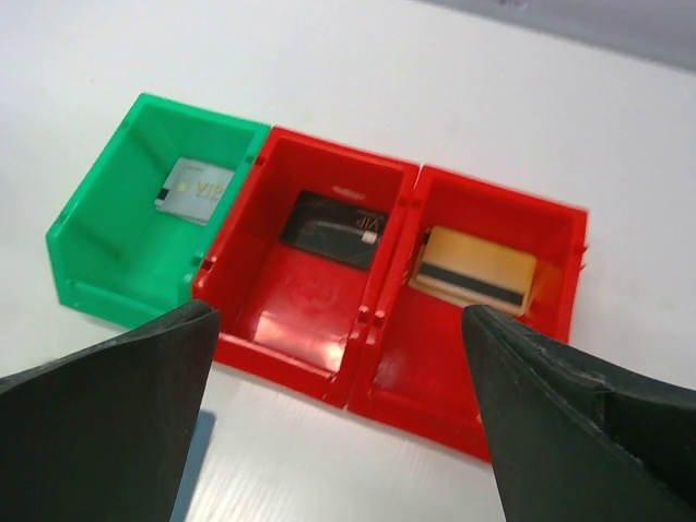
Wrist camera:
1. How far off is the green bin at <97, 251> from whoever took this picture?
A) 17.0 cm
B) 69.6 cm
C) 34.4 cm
C) 34.4 cm
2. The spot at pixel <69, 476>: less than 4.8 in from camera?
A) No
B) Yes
B) Yes
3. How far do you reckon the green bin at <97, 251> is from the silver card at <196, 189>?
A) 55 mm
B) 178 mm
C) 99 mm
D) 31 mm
C) 99 mm
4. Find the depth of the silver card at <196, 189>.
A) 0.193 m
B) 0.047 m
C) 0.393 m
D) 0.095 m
C) 0.393 m
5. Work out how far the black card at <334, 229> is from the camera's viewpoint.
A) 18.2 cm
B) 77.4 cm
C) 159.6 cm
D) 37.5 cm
D) 37.5 cm
